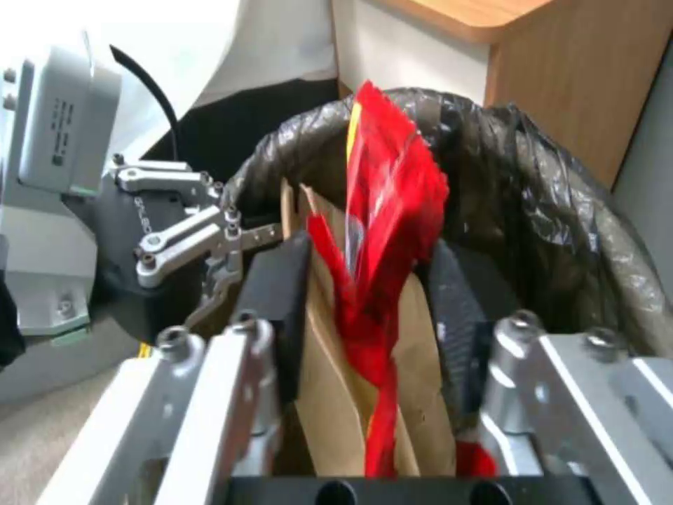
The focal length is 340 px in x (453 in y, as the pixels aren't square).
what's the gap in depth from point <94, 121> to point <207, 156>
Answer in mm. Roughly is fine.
521 mm
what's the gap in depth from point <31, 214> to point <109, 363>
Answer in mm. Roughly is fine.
625 mm
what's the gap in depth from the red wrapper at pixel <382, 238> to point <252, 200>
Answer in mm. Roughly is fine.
83 mm
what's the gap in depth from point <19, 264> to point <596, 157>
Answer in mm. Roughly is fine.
336 mm
